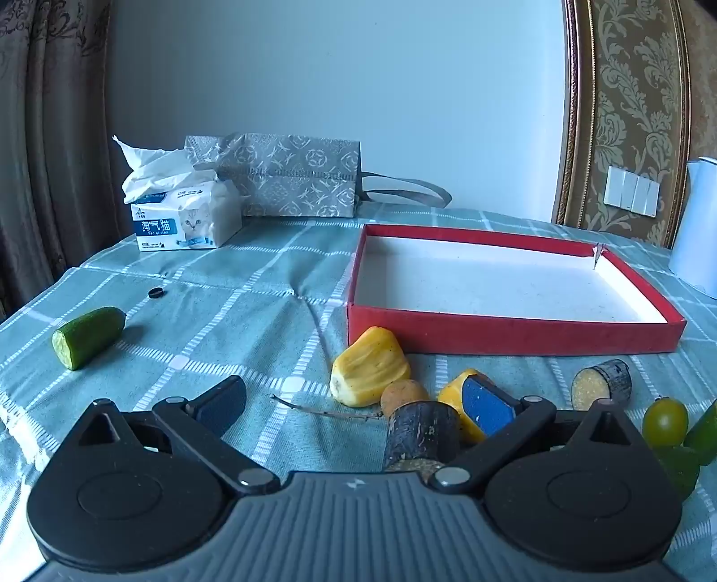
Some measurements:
Depth check: is pixel (304, 344) in front of pixel (399, 440) from the camera's point of view? no
Estimate how far from the lens pixel (180, 238) is. 380mm
Can you see whether pixel (80, 229) or pixel (587, 183) is farther from the camera? pixel (80, 229)
In this picture, how far from the camera is pixel (474, 109)? 623mm
the camera and pixel (377, 194) more than 360mm apart? yes
